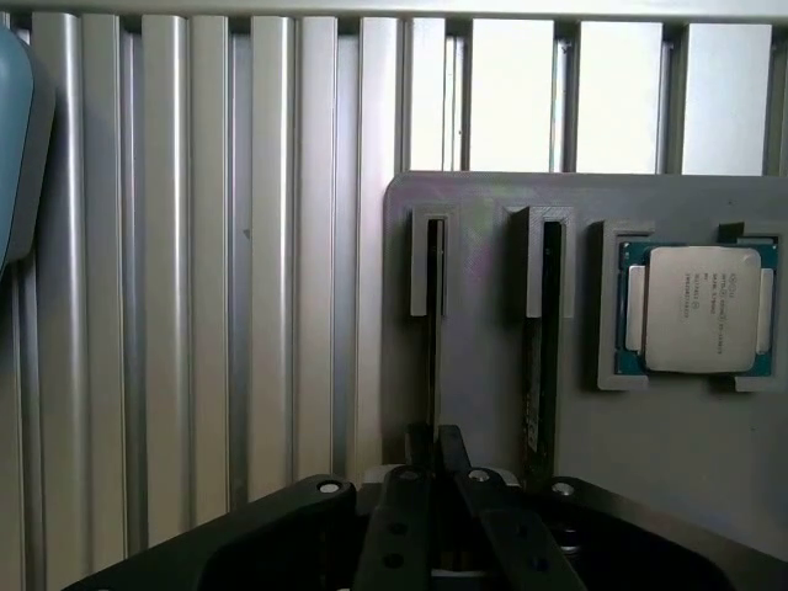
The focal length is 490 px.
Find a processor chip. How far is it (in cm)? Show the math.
Location: (704, 288)
Endpoints: (700, 372), (704, 246)
Apparent size = sqrt((704 - 700)^2 + (372 - 246)^2) = 126 px
Physical size ≈ 4.2 cm
Depth = focal length * physical size / apparent size = 490 * 4.2 / 126 = 16.3 cm
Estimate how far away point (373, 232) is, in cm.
18.0
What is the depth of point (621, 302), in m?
0.163
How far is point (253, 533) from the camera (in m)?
0.086
